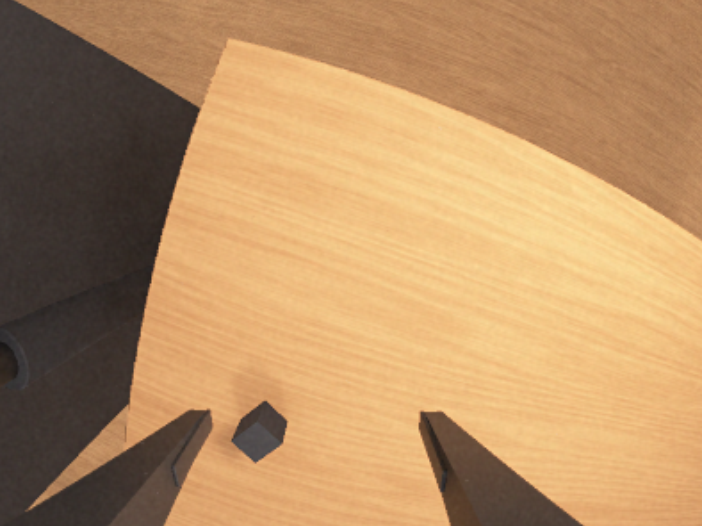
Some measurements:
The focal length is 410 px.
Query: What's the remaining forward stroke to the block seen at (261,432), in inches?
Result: 9.2 inches
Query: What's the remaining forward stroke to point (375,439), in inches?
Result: 11.1 inches
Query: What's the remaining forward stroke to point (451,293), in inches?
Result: 10.9 inches
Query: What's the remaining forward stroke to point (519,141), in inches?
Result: 10.7 inches
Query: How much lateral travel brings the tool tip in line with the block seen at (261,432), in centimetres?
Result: 7.1 centimetres left
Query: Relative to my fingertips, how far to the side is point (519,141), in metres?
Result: 0.192 metres right
